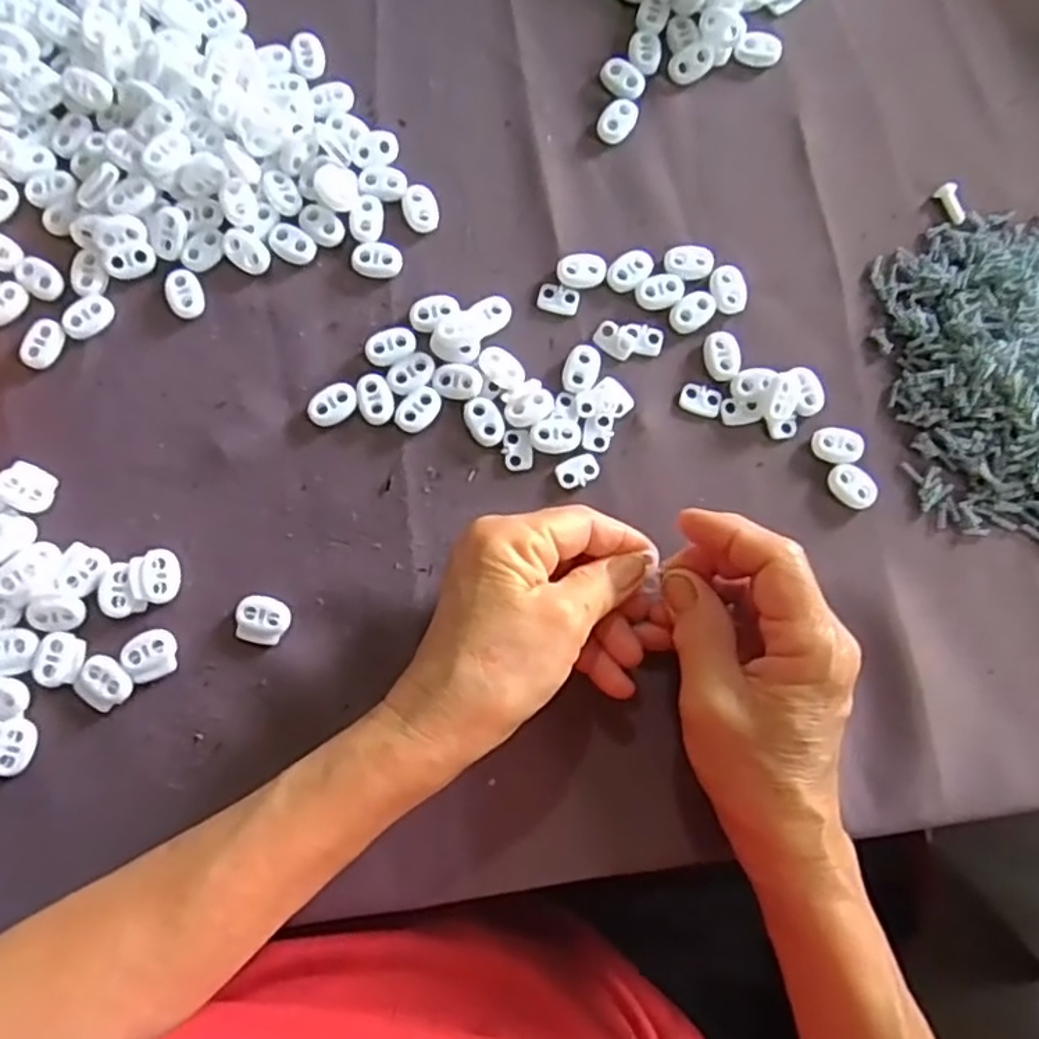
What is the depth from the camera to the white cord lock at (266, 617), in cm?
33.1
